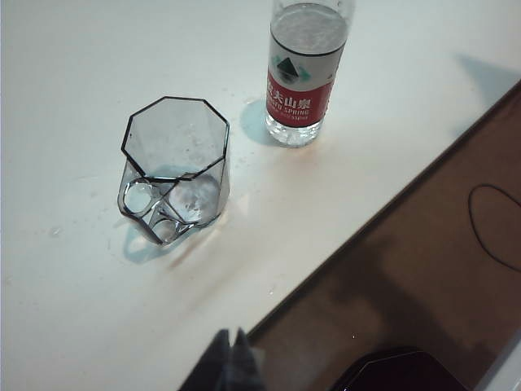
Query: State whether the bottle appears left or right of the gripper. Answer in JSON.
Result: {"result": "right"}
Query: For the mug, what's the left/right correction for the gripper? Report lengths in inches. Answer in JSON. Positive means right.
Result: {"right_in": -3.5}
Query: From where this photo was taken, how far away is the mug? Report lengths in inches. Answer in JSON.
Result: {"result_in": 15.0}
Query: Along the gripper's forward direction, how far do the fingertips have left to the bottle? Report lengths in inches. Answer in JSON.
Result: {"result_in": 10.5}
